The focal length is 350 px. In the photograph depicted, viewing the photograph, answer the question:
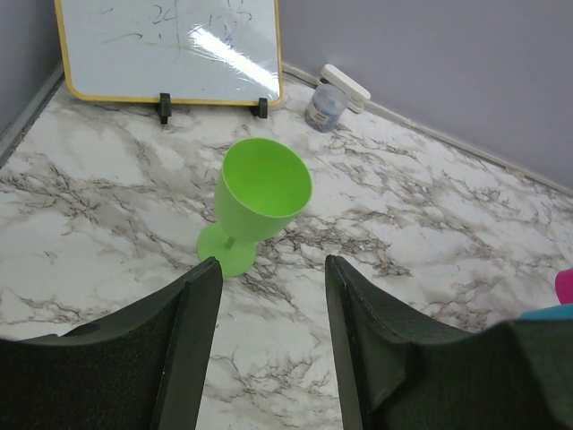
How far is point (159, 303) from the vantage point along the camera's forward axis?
9.2cm

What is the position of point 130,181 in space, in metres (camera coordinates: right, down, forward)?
(-0.198, -0.048, 0.434)

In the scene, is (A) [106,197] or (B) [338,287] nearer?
(B) [338,287]

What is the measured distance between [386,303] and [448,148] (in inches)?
28.71

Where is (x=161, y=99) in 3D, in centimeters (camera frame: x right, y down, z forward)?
(-16.9, -15.8, 46.1)

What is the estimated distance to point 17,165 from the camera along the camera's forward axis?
393mm

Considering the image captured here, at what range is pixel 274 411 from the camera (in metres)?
0.374

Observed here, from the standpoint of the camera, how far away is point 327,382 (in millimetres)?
409

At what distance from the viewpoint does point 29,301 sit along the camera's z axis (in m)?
0.339

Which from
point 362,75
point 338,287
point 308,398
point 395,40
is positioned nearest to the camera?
point 338,287

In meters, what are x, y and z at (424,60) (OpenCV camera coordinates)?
(0.244, -0.287, 0.628)

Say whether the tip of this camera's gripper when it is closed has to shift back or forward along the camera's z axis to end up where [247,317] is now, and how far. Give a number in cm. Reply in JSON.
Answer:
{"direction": "forward", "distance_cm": 26.1}

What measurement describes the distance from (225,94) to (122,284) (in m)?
0.303

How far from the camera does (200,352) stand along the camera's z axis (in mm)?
111

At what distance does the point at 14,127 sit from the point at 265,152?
322 mm

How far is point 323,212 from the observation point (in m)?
0.525

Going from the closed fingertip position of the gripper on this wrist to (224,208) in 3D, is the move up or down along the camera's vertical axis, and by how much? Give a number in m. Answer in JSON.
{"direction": "up", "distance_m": 0.029}

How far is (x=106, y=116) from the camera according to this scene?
464 millimetres

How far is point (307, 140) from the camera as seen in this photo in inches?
22.95

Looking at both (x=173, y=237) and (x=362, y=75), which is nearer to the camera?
(x=173, y=237)

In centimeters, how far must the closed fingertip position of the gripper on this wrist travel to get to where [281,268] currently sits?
31.0

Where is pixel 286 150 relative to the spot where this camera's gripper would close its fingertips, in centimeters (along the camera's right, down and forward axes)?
(0.5, -8.4, 18.0)

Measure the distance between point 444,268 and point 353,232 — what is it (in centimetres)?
17.0

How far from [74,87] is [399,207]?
1.637 ft

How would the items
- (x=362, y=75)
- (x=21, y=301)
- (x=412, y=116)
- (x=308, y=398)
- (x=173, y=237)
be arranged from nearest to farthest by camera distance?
(x=21, y=301) < (x=308, y=398) < (x=173, y=237) < (x=362, y=75) < (x=412, y=116)

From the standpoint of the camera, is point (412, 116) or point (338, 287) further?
point (412, 116)

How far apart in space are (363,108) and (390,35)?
0.425ft
